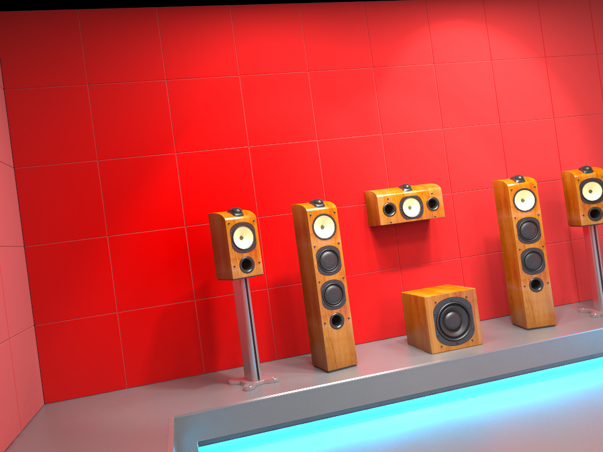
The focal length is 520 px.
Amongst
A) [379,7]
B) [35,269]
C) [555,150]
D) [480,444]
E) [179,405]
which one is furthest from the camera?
[555,150]

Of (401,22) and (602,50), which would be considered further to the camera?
(602,50)

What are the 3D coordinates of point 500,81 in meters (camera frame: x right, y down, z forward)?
(1.58, -1.14, 4.13)

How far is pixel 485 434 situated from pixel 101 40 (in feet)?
10.8

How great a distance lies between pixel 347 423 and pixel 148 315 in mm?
1461

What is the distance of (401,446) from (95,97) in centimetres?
280

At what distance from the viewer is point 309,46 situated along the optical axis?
3.77 meters

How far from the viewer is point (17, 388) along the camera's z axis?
2.83 m

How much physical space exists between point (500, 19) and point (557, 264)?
2004 millimetres

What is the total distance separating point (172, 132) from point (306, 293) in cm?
141

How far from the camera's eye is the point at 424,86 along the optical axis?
397 cm

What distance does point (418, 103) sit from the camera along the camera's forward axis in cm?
395

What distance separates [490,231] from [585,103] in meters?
1.39

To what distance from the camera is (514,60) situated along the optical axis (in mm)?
4165

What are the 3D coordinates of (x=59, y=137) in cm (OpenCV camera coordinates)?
(-156, -57, 336)

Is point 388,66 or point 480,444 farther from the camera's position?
point 388,66

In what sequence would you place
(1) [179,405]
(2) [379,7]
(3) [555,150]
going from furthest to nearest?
(3) [555,150], (2) [379,7], (1) [179,405]

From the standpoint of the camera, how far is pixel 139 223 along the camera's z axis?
3.45 meters

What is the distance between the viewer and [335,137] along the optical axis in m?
3.79

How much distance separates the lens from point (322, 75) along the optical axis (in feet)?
12.4

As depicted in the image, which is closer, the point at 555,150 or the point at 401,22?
the point at 401,22

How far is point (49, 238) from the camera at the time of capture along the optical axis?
3322 millimetres

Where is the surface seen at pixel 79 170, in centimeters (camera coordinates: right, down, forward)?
(-143, -36, 338)
